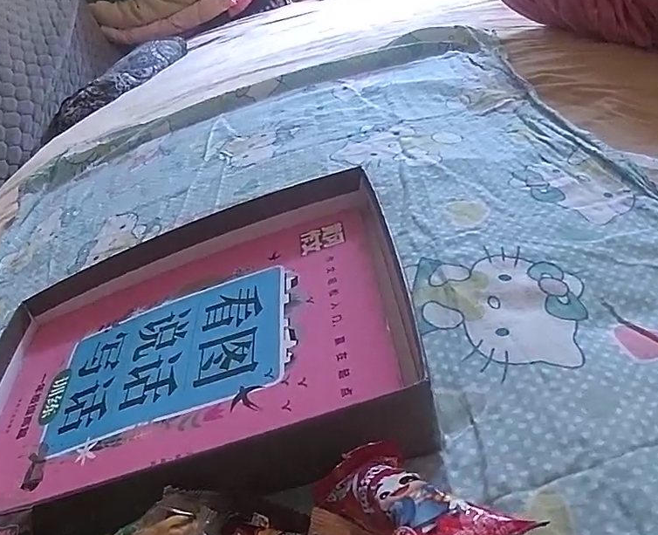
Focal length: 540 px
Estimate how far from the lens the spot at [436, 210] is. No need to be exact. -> 37 centimeters
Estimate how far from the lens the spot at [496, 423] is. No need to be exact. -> 21 centimeters
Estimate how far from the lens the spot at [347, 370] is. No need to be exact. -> 25 centimeters
